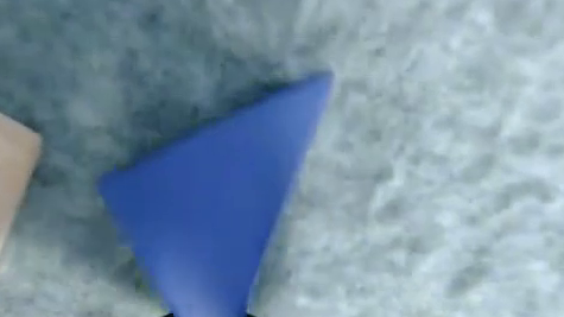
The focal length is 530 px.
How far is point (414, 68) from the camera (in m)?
0.099
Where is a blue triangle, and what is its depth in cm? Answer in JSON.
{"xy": [197, 207], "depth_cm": 10.3}
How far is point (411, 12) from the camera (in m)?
0.095
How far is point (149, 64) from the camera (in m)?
0.100
